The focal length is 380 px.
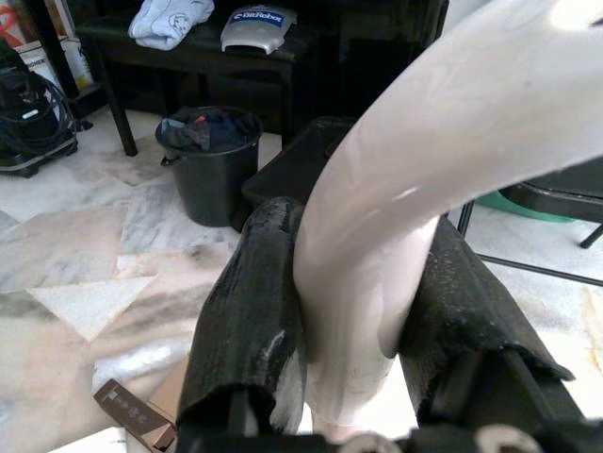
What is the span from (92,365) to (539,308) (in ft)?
3.38

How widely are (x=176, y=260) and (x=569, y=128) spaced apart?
1.00m

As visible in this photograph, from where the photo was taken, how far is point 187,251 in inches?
39.75

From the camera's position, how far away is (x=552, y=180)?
0.63 metres

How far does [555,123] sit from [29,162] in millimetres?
1458

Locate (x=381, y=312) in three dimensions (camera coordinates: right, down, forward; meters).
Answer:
(0.013, 0.016, 0.064)

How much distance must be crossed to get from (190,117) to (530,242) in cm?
101.5

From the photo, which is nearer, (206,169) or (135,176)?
(206,169)

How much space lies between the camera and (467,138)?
0.07m

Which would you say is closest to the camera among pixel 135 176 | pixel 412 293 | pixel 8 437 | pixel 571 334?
pixel 412 293

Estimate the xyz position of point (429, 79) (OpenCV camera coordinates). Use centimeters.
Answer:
(2.4, -2.7, 7.3)

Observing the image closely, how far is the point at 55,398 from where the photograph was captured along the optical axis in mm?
737

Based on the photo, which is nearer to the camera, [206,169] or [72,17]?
[206,169]

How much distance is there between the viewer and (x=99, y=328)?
2.763 feet

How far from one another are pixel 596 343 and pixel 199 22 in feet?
4.16

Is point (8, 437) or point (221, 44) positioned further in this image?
point (221, 44)

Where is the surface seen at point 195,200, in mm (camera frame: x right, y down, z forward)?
(-289, -51, 1019)

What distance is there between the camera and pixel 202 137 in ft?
3.08

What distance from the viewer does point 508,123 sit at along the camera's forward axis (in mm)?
64

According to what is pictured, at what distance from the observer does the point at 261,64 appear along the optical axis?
0.95 meters

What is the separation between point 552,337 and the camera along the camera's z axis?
2.827ft

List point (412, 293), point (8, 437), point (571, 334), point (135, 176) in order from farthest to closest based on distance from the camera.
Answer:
point (135, 176) > point (571, 334) > point (8, 437) > point (412, 293)

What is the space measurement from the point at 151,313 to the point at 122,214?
380 mm
